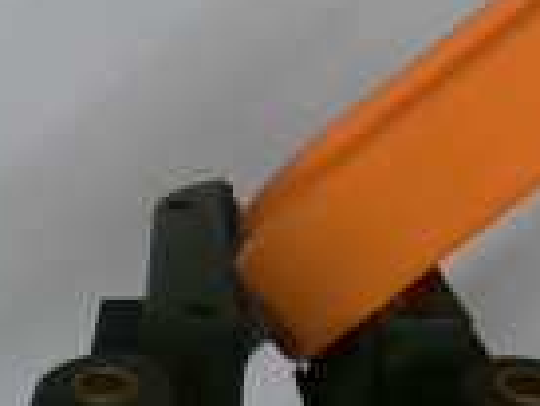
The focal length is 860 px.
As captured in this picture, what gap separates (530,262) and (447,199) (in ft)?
0.65

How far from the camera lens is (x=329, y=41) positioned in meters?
0.29

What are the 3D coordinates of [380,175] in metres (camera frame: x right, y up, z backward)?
(0.011, 0.003, -0.091)

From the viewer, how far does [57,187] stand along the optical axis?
0.26 metres

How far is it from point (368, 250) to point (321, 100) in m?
0.19

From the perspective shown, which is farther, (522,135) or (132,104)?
(132,104)

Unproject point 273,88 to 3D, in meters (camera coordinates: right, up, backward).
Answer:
(0.001, 0.036, -0.280)

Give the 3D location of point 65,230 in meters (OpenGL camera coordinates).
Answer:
(-0.063, -0.009, -0.258)

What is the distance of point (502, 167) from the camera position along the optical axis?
3.51 inches

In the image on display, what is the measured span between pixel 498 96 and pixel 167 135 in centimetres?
19.0

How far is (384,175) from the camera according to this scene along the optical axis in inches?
3.57

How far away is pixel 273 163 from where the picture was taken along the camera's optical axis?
27.3 centimetres

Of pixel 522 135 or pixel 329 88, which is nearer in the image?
pixel 522 135

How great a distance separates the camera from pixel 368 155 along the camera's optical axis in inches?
3.57

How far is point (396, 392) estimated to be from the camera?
0.277ft

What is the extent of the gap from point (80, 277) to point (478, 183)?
185 millimetres

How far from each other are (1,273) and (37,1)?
3.51 inches

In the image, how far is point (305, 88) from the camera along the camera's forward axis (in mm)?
281

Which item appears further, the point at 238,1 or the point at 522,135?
the point at 238,1

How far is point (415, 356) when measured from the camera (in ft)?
0.28

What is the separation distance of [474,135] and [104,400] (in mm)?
46
